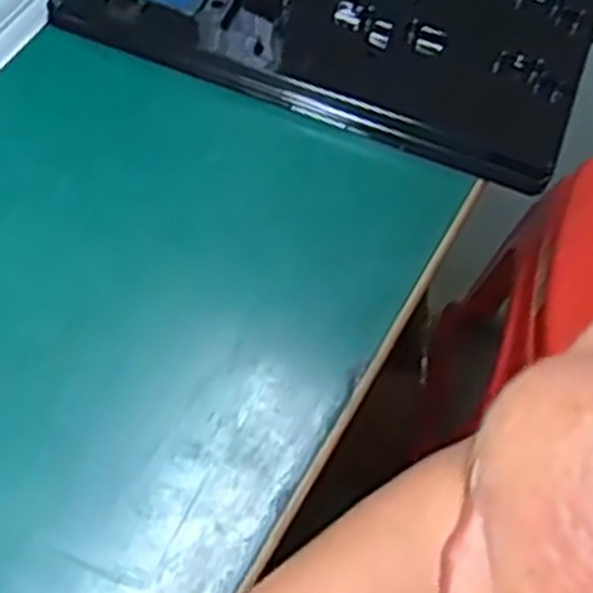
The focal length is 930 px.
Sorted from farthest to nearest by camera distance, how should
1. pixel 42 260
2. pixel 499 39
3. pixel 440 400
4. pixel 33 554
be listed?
pixel 440 400
pixel 499 39
pixel 42 260
pixel 33 554

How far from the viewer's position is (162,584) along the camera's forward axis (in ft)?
1.499

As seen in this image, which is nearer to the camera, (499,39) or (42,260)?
(42,260)

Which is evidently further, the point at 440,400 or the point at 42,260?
the point at 440,400

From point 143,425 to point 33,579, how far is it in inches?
3.51

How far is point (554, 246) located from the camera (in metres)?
0.871

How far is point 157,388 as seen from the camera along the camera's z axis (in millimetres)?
499

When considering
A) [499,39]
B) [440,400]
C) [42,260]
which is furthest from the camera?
[440,400]

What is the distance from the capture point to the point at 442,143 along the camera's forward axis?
0.562 m

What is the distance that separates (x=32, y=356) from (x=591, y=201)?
56.1cm

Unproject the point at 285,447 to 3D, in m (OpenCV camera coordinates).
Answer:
(-0.007, 0.075, 0.492)

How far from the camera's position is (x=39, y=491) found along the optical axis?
46.8 cm

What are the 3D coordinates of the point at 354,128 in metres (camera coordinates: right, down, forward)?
(0.036, -0.103, 0.574)

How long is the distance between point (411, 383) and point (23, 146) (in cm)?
50.3

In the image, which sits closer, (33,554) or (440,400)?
(33,554)

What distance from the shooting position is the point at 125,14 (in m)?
0.590

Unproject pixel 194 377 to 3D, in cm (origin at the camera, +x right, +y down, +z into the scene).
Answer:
(-5.5, 4.2, 50.3)

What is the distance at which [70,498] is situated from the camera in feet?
1.538

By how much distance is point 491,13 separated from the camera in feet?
2.018

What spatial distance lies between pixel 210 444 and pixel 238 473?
0.064 ft

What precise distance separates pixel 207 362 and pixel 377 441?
1.599 ft

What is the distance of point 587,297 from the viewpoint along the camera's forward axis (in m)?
0.874

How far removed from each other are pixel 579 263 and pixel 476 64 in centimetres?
32.7
